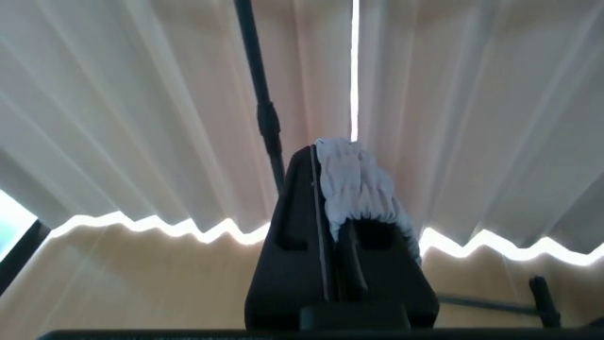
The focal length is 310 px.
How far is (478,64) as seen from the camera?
56.4 cm

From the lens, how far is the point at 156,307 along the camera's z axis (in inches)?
44.87

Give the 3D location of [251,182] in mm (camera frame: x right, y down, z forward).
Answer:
(-152, 41, 961)

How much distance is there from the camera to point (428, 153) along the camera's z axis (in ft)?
2.416

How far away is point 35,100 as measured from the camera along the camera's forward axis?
2.819 ft

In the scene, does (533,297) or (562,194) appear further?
(533,297)

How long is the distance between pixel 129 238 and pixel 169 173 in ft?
1.886

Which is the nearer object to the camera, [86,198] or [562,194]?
[562,194]

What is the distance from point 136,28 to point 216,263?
0.893m

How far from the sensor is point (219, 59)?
2.124 feet

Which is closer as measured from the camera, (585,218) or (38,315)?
(585,218)

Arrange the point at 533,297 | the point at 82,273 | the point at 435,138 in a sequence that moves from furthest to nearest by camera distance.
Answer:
1. the point at 82,273
2. the point at 533,297
3. the point at 435,138

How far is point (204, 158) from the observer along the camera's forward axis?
2.963 ft

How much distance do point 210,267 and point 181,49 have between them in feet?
2.828

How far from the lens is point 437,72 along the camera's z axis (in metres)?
0.577

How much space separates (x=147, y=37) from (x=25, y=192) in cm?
106.2

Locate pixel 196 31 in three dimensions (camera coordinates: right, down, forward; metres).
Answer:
(-0.205, -0.275, 0.606)

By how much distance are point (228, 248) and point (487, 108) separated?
1025 mm

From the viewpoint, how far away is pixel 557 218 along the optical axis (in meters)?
0.858

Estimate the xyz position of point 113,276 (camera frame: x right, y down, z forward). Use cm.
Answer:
(-76.5, 43.8, 124.2)

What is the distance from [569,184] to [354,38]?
0.675 meters

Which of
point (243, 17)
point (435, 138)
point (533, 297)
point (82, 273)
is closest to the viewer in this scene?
point (243, 17)

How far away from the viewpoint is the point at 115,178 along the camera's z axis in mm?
1088
